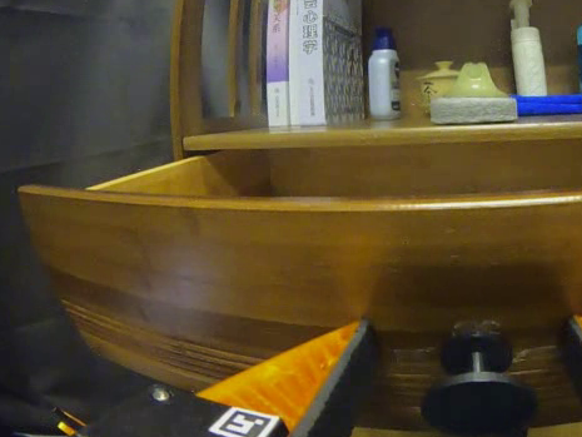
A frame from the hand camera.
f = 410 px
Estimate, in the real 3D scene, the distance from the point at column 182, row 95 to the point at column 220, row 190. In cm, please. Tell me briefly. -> About 11.0 cm apart.
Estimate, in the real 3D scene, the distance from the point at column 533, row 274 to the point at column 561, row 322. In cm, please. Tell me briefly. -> About 2.9 cm apart.
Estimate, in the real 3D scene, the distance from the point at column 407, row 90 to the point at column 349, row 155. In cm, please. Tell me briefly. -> About 25.2 cm apart.
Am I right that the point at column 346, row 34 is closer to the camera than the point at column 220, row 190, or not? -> No
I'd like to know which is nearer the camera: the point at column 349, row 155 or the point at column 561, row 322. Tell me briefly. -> The point at column 561, row 322 is nearer the lens.
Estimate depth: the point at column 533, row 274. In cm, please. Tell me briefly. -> Estimated at 12.8 cm.
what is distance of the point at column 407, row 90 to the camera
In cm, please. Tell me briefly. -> 59.0 cm, roughly.
